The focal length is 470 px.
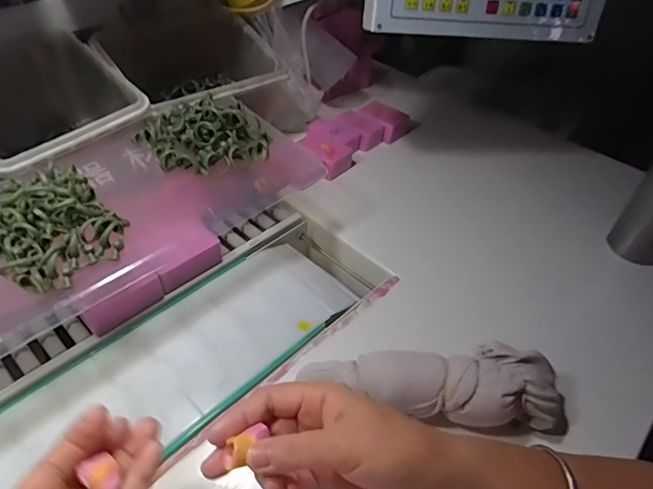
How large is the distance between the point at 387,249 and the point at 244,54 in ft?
1.110

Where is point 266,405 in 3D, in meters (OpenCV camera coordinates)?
(-0.039, 0.105, 0.304)

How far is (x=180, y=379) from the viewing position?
39.6cm

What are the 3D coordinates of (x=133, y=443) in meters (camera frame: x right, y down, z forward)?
(-0.116, 0.120, 0.277)

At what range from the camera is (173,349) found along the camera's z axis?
414 mm

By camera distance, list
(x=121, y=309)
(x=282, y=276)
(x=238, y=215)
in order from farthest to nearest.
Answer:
(x=238, y=215)
(x=282, y=276)
(x=121, y=309)

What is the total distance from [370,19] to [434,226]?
0.323 metres

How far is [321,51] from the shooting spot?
674mm

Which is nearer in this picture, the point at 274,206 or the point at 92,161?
the point at 92,161

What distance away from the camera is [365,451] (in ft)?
0.889

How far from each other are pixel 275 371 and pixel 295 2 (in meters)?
0.468

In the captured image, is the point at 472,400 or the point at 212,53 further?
the point at 212,53

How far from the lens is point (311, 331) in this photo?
0.442 m

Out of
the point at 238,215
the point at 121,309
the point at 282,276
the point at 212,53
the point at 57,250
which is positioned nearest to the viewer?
the point at 57,250

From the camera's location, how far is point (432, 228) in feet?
2.320

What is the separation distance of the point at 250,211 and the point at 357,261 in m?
0.143

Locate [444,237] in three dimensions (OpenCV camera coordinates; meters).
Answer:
(0.177, -0.010, 0.713)

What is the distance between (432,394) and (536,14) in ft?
1.316

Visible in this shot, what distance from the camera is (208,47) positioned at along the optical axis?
0.631 metres

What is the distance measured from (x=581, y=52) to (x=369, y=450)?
50.6 cm

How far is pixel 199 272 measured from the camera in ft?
1.568

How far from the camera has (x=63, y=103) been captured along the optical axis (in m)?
0.592

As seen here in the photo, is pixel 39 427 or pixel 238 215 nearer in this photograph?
pixel 39 427
